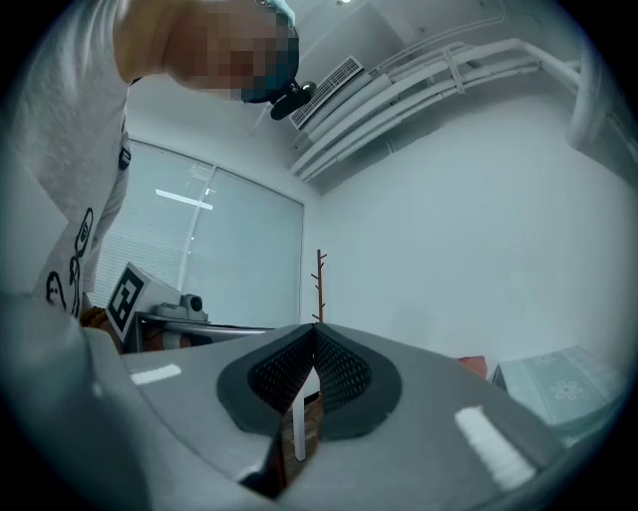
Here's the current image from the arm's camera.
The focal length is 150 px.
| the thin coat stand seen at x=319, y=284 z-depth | 64.0 in |
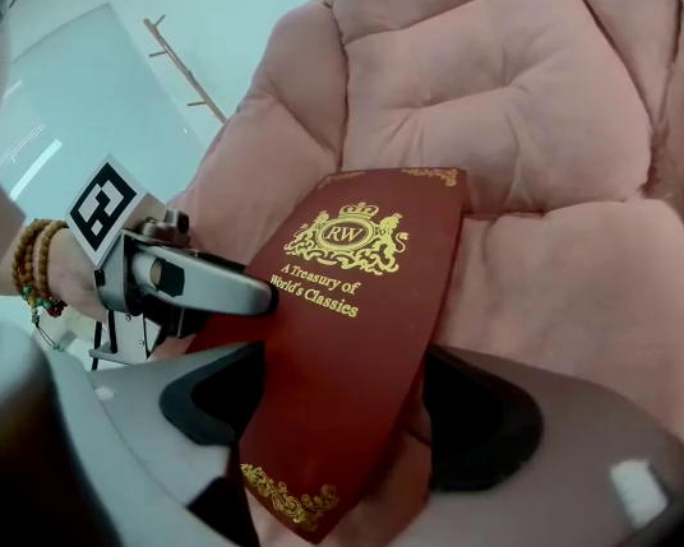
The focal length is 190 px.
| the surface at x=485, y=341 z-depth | 5.4 in |
